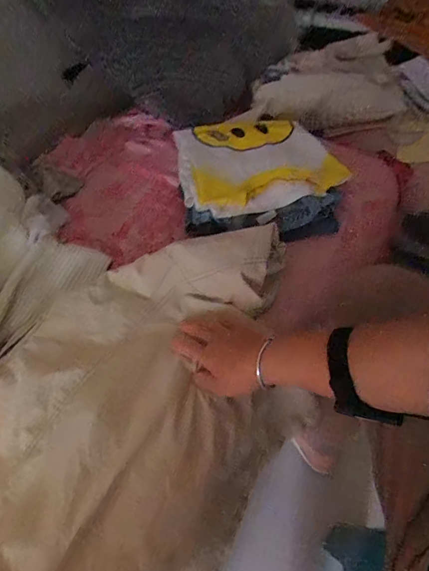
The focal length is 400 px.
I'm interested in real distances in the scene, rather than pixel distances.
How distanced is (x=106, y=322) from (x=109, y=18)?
60.2cm

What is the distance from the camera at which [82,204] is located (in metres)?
0.790

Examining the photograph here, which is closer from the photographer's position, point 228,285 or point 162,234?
point 228,285

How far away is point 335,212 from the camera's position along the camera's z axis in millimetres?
664

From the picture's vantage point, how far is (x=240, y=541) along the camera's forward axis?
74.9 centimetres

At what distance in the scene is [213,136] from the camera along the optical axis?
72.2cm

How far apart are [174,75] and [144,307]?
553 mm

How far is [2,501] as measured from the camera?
41.3cm

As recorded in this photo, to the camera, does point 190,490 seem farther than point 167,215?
No

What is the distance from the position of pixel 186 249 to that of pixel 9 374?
0.921 feet

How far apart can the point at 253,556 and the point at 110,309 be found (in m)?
0.544

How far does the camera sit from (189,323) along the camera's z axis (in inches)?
22.54

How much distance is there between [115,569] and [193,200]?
19.36 inches

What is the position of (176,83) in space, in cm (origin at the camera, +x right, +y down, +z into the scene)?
(-8.2, -44.0, 86.2)

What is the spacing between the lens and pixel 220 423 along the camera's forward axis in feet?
1.645

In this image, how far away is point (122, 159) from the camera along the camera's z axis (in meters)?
0.862

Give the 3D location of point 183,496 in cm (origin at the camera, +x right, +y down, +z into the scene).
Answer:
(-3.5, 24.2, 45.4)

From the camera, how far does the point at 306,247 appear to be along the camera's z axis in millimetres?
648

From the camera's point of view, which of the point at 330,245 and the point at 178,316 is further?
the point at 330,245

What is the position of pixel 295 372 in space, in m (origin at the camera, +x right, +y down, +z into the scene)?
(0.090, 0.098, 0.444)

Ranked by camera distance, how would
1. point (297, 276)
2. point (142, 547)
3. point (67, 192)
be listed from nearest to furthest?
point (142, 547) → point (297, 276) → point (67, 192)

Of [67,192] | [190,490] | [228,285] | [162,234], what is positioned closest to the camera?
[190,490]

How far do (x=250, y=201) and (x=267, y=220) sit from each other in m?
0.042
